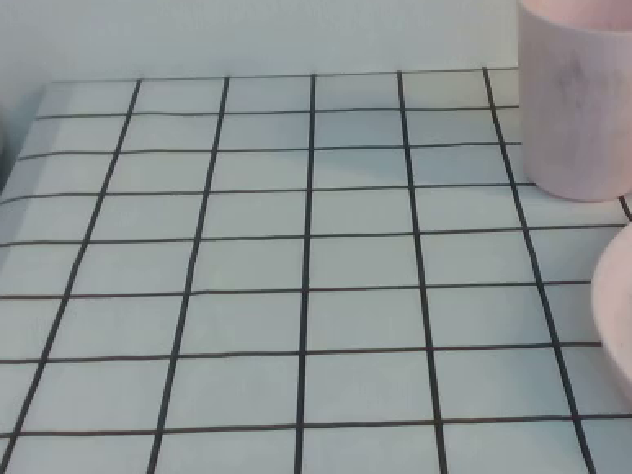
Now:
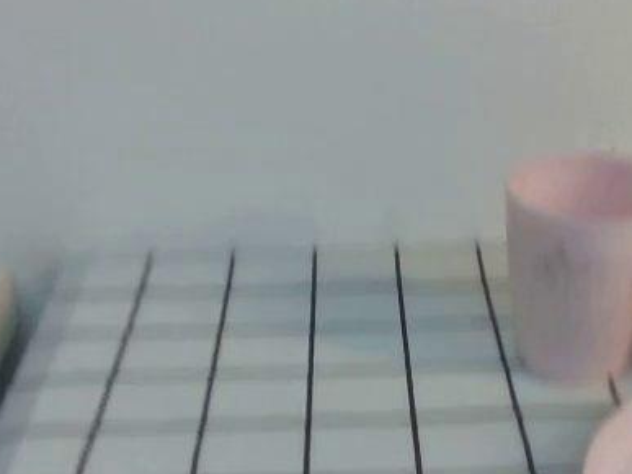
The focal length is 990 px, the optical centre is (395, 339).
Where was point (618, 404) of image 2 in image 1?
[630, 220]
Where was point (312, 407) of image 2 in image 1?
[311, 223]
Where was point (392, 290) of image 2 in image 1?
[395, 114]
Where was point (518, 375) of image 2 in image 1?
[525, 193]
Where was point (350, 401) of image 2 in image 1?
[351, 218]
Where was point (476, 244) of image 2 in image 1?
[484, 72]
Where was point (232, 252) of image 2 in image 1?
[226, 81]
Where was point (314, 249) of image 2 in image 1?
[312, 78]
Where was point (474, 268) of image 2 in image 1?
[482, 95]
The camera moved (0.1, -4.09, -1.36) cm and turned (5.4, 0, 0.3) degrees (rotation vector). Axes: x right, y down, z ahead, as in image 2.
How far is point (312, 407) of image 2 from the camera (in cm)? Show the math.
Match in image 1: (311, 223)
Lens distortion: small
Corrected for the turn = (311, 223) rotated by (-5.4, 0, -0.3) degrees = (311, 317)
Shift in y = 317 - 407 = -90 px
Pixels from centre = 317 - 339 = -22 px
Depth = (focal length * move down - pixels from centre * move ahead) / shift = (990 * (-4.09) - (-22) * (-1.36)) / (-90) = (-4049.1 - 29.92) / (-90) = -4079.02 / (-90) = 45.3 cm
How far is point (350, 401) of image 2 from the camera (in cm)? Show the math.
Match in image 1: (351, 218)
Lens distortion: small
Corrected for the turn = (351, 218) rotated by (-5.4, 0, -0.3) degrees = (351, 312)
Shift in y = 312 - 401 = -89 px
Pixels from centre = 312 - 339 = -27 px
Depth = (focal length * move down - pixels from centre * move ahead) / shift = (990 * (-4.09) - (-27) * (-1.36)) / (-89) = (-4049.1 - 36.72) / (-89) = -4085.82 / (-89) = 45.9 cm
